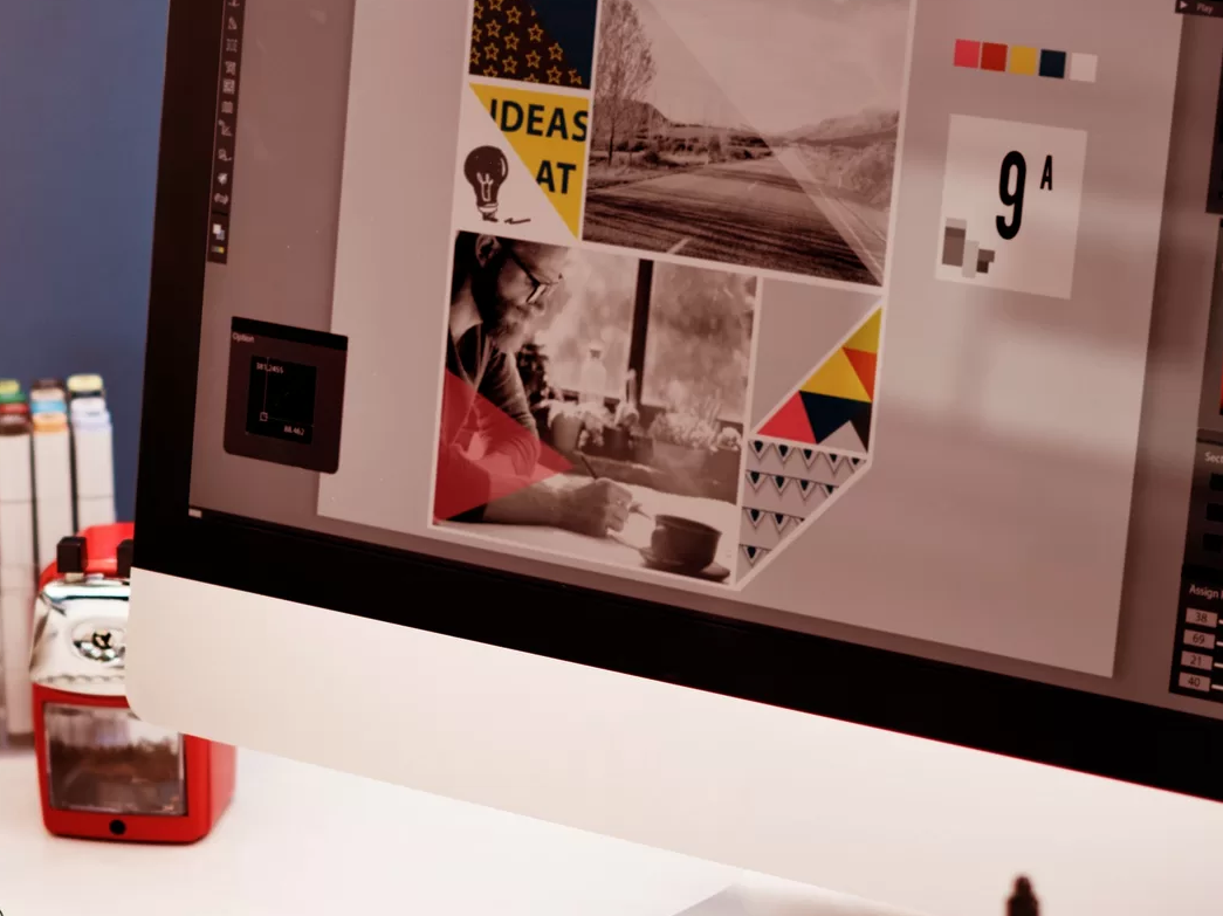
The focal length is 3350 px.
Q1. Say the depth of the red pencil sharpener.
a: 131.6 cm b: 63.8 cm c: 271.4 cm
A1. a: 131.6 cm

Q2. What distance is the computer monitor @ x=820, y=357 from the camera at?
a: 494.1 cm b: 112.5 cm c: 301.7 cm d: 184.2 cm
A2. b: 112.5 cm

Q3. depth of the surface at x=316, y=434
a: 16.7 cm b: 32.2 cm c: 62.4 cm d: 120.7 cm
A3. d: 120.7 cm

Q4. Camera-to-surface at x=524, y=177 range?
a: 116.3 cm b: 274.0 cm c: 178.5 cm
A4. a: 116.3 cm

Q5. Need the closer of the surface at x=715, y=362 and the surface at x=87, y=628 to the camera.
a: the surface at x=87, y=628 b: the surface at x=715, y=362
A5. b: the surface at x=715, y=362

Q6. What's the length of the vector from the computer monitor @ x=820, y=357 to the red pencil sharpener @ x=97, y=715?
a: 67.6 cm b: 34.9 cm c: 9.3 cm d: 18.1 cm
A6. b: 34.9 cm

